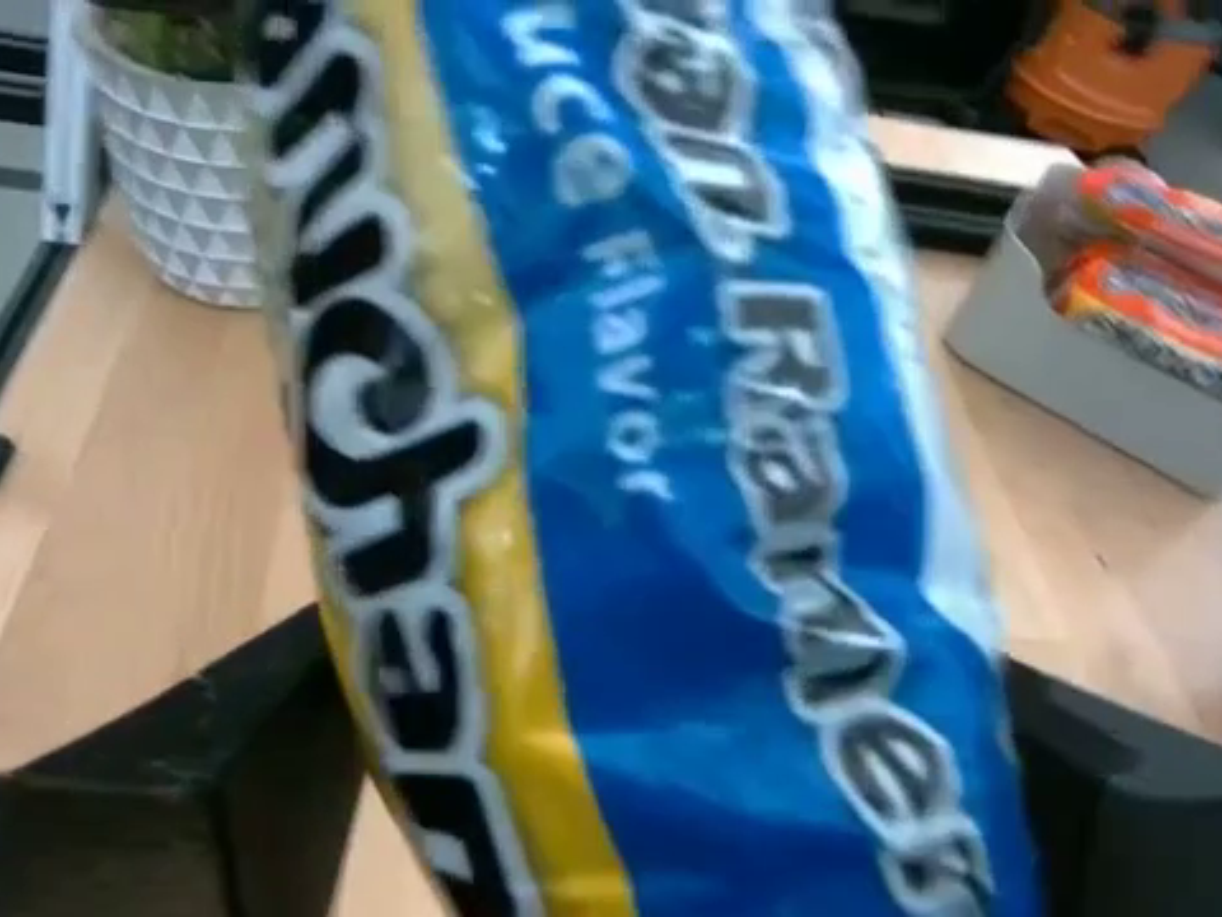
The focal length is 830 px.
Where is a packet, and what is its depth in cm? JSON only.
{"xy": [1182, 322], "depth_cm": 42.0}
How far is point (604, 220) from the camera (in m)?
0.06
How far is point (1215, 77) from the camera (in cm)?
289.4
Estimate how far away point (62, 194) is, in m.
0.45
